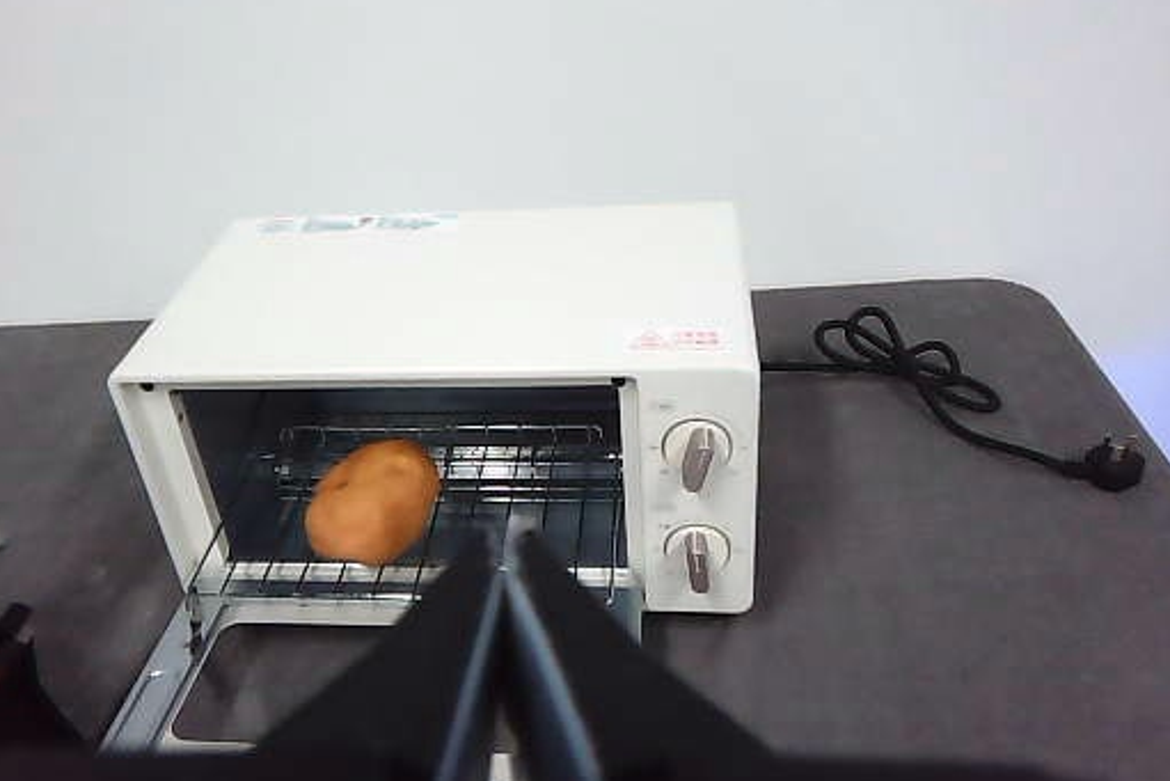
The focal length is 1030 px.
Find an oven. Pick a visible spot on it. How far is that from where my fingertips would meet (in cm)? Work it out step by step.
Where the fingertips would meet: at (511, 550), depth ≈ 13.4 cm
Oven: at (475, 287), depth ≈ 63.4 cm
Forward = object depth - fingertip depth = 63.4 - 13.4 = 50.0 cm
Right of the fingertips ≈ -2.3 cm
Down from the fingertips ≈ -6.5 cm
Straight-line distance = sqrt(forward^2 + right^2 + down^2) = sqrt(50.0^2 + (-2.3)^2 + (-6.5)^2) = 50.5 cm
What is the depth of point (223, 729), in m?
0.62
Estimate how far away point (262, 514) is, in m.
0.68
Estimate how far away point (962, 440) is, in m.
0.79
